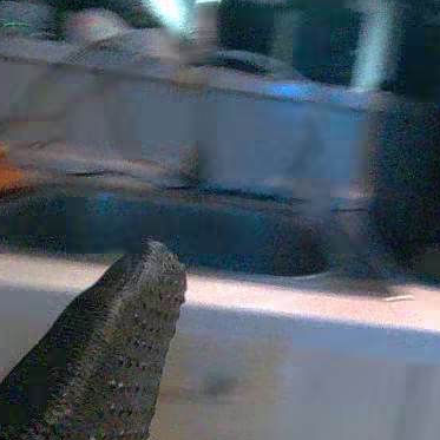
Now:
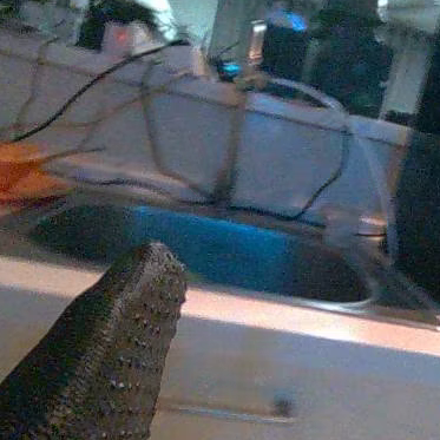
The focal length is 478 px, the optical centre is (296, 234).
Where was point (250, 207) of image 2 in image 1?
[223, 189]
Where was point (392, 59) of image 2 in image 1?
[361, 25]
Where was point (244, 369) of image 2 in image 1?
[178, 349]
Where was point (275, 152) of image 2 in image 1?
[245, 131]
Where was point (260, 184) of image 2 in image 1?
[232, 165]
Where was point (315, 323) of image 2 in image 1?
[253, 298]
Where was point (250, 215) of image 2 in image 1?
[224, 196]
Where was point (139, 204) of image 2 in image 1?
[107, 192]
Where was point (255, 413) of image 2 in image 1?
[195, 394]
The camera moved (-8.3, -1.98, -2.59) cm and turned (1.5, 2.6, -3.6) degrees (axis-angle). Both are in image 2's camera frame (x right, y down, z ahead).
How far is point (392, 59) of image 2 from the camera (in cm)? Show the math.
Same point in image 1: (361, 25)
Lens distortion: small
Without the rotation = (361, 25) rotated by (-1.5, -2.6, 3.6) degrees = (351, 45)
Parallax in x = 351 − 392 = -41 px
Pixels from centre = 351 − 296 = 55 px
Depth = (focal length × move right − pixels from centre × move ahead) / parallax = (478 × (-8.3) − 55 × (-2.59)) / (-41) = (-3967.4 − (-142.45)) / (-41) = -3824.95 / (-41) = 93.3 cm
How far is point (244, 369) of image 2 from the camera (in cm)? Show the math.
Same point in image 1: (178, 349)
Lens distortion: small
Without the rotation = (178, 349) rotated by (-1.5, -2.6, 3.6) degrees = (146, 355)
Parallax in x = 146 − 244 = -98 px
Pixels from centre = 146 − 296 = -150 px
Depth = (focal length × move right − pixels from centre × move ahead) / parallax = (478 × (-8.3) − (-150) × (-2.59)) / (-98) = (-3967.4 − 388.5) / (-98) = -4355.9 / (-98) = 44.4 cm
